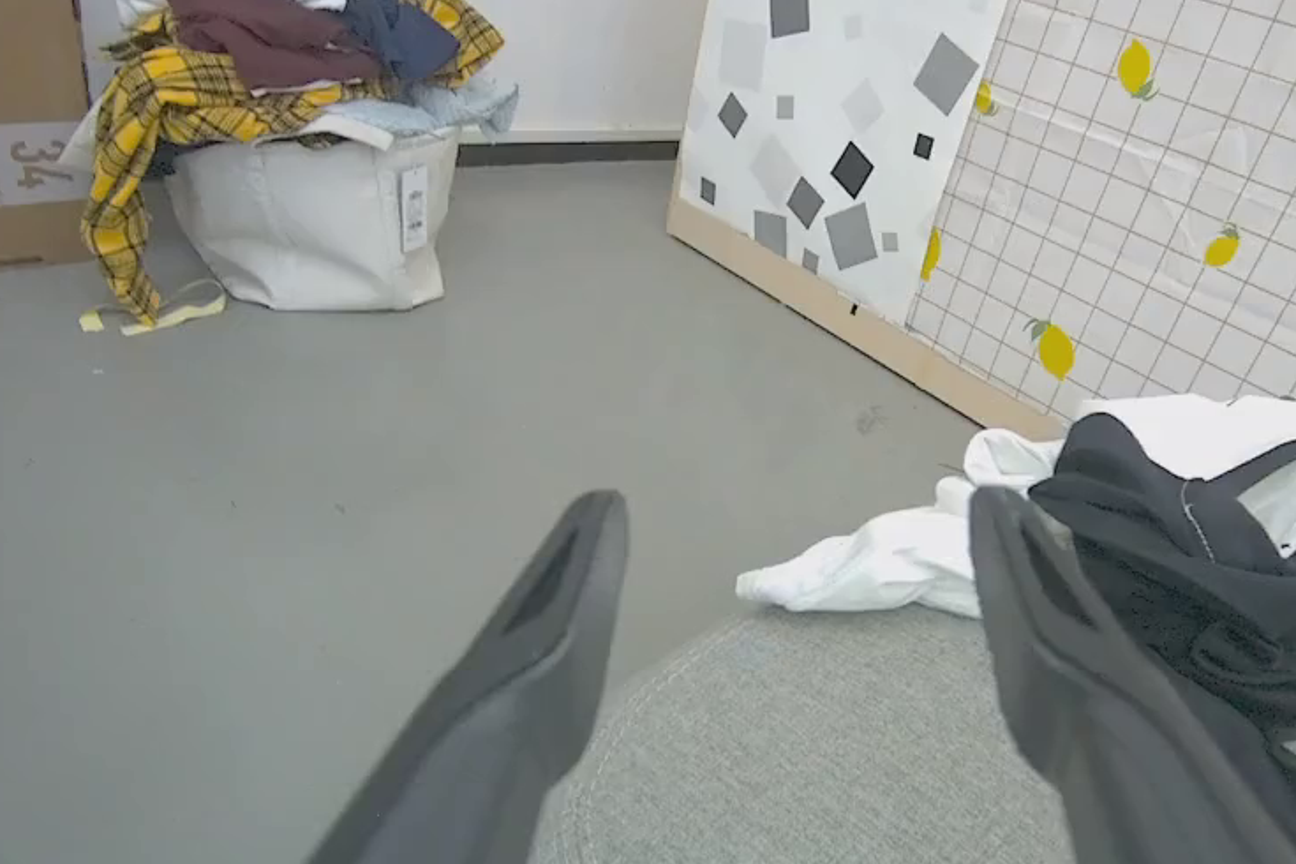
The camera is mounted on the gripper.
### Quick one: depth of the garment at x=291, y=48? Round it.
97 cm.

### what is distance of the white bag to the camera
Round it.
109 cm.

